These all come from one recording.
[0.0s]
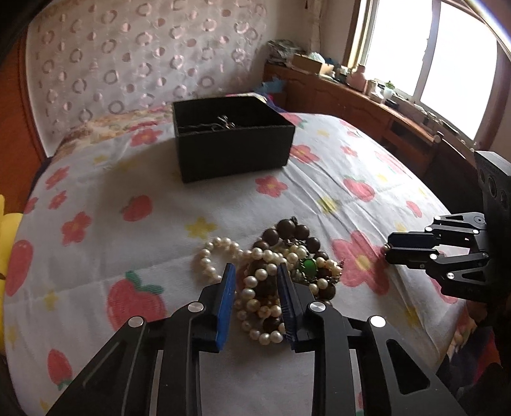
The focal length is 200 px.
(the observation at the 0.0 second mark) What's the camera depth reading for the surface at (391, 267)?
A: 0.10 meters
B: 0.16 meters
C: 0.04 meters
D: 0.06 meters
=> B
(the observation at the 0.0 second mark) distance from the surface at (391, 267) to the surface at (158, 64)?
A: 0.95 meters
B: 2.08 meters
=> B
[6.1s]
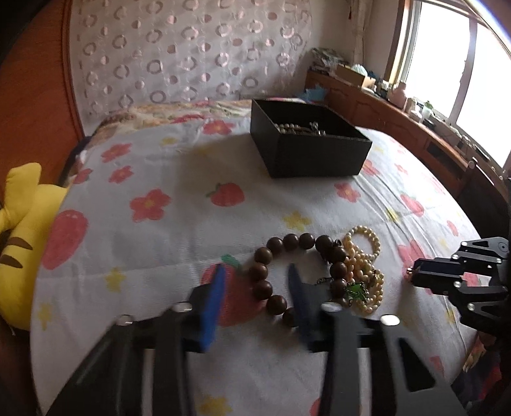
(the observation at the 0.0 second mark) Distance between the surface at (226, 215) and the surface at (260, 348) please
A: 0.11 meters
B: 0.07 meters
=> A
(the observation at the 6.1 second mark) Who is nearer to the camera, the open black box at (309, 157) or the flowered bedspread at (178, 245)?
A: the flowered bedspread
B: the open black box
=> A
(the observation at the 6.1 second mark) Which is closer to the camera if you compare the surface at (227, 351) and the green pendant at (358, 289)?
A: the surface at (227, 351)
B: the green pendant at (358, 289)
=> A
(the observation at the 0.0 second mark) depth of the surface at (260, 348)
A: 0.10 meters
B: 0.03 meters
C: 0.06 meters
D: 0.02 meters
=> A
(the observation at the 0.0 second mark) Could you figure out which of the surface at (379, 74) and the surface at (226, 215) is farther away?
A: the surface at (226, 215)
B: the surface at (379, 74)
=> B
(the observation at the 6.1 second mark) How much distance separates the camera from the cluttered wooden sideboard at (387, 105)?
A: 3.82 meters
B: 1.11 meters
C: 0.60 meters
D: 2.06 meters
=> B
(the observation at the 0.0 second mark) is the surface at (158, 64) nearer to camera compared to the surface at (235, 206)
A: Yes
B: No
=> B
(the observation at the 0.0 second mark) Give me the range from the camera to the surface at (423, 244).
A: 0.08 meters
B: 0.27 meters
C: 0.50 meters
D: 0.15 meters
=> D
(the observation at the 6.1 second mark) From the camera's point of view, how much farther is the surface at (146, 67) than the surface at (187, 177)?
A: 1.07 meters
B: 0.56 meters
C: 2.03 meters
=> A
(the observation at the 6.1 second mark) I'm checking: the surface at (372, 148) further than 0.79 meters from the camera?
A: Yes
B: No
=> B
